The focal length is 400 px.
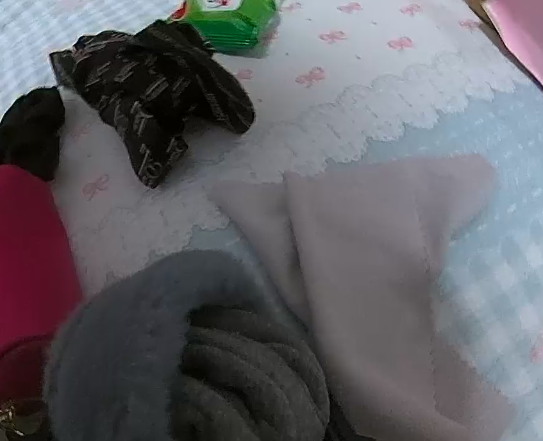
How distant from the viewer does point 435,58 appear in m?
0.194

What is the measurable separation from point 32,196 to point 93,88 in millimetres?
67

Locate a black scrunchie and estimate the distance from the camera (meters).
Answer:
(25, 131), 0.190 meters

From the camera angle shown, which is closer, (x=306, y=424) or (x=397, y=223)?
(x=306, y=424)

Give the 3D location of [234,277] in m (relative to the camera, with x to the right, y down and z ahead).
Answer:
(-0.009, 0.015, 0.102)

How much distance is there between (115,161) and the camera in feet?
0.623

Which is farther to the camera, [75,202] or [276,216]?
[75,202]

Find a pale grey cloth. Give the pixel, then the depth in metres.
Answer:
(384,285), 0.137 metres

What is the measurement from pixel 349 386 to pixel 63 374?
0.089 m

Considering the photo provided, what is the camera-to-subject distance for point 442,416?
112 millimetres

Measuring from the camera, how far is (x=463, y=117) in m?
0.170

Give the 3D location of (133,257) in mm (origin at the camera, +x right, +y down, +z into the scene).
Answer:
(-58, 15, 160)

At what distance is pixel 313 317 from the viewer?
135 millimetres

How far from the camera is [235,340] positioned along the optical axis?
0.302 ft

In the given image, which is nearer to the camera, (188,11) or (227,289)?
(227,289)

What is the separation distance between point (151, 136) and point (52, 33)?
0.232 m

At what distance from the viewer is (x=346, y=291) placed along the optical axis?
0.138 meters

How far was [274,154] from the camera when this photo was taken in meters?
0.173

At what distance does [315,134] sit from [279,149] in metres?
0.018

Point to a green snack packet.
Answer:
[243,0]
